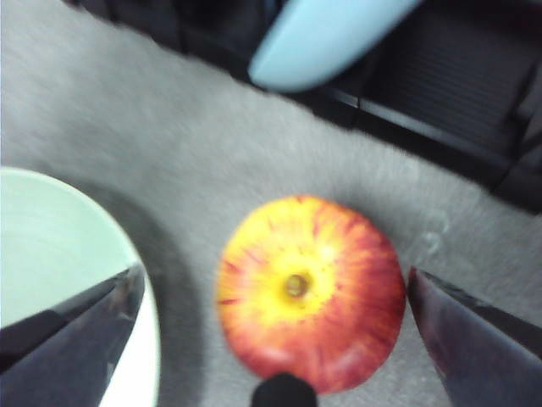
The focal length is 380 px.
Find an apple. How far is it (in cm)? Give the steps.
Location: (313, 289)
Opposite edges: (218, 266), (401, 319)
Size in pixels = sqrt((401 - 218)**2 + (319 - 266)**2) = 191 px
Real size ~ 6.3 cm
Depth = focal length * real size / size in pixels = 380 * 6.3 / 191 = 12.5 cm
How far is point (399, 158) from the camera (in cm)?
20.6
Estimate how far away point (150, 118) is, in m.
0.228
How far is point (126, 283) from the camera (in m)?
0.115
